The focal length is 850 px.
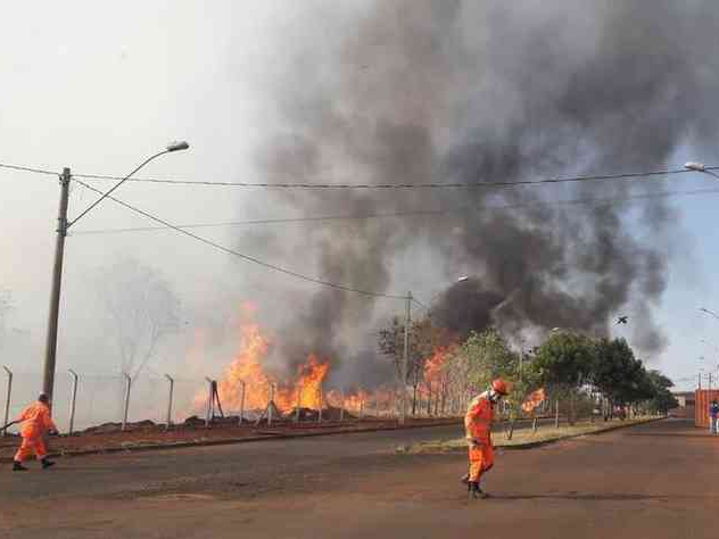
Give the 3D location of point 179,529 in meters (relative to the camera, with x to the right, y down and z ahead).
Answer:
(-1.77, 2.56, 8.40)

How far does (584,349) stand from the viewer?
4442 cm

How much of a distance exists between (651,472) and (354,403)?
177 ft

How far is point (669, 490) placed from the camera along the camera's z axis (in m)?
12.6

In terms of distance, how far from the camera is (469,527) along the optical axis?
340 inches

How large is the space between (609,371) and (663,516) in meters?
51.0

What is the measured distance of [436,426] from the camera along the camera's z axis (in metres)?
42.3

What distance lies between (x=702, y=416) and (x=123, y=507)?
59530 millimetres

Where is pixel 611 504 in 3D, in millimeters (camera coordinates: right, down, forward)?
(3204, 2989, 10652)

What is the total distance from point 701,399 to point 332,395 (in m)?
29.0

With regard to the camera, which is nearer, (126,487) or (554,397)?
(126,487)

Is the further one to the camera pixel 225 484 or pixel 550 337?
pixel 550 337

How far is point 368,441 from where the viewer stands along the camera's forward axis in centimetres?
2672

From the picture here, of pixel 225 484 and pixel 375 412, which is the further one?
pixel 375 412

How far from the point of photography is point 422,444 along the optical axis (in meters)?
24.6

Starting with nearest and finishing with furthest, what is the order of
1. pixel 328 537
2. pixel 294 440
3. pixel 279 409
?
1. pixel 328 537
2. pixel 294 440
3. pixel 279 409

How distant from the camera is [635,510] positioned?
10.1 m

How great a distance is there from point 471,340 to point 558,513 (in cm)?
3942

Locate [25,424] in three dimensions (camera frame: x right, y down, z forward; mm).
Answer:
(-6045, 2816, 15549)

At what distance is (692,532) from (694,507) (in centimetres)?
225

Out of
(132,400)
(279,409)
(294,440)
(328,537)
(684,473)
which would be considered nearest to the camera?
(328,537)

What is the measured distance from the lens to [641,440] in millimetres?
31985

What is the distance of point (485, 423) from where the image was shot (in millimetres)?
11128
